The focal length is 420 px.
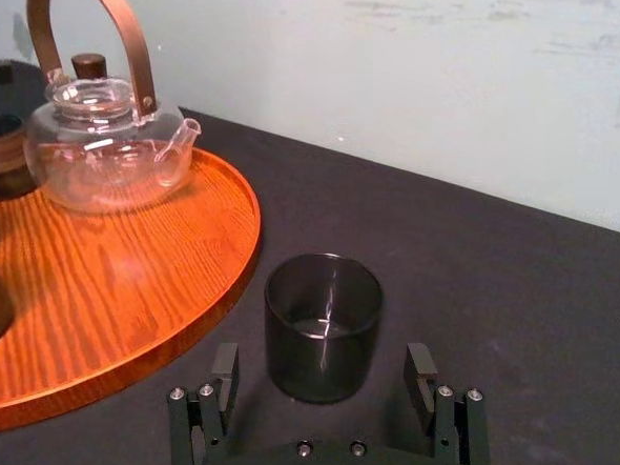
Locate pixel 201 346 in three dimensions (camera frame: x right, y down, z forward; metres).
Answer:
(-0.070, 0.073, 0.264)

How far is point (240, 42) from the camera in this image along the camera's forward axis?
51.6 centimetres

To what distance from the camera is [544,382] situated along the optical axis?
0.839ft

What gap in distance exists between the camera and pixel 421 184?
0.455m

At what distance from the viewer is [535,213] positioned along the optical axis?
0.419 m

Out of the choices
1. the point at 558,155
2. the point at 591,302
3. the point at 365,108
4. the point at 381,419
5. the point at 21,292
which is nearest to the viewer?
the point at 381,419

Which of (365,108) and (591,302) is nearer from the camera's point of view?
(591,302)

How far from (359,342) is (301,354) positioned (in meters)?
0.031

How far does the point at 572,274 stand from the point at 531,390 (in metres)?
0.140

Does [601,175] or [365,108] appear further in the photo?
[365,108]

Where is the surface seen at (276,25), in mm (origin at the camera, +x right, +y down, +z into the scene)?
(-39, -243, 482)

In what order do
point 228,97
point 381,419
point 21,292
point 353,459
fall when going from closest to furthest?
1. point 353,459
2. point 381,419
3. point 21,292
4. point 228,97

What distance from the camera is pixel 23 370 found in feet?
0.787

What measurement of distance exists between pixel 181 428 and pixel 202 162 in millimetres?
353

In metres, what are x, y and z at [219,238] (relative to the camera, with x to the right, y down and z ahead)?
(-0.077, 0.005, 0.352)

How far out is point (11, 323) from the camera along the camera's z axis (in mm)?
266

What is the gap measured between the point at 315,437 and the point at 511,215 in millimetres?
304

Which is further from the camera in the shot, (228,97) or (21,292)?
(228,97)

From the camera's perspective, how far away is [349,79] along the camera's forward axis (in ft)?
1.551

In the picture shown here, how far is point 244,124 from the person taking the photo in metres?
0.575

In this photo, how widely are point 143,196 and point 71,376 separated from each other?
0.166 meters

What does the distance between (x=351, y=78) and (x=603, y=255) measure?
1.012ft

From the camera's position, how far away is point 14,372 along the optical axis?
0.781 ft
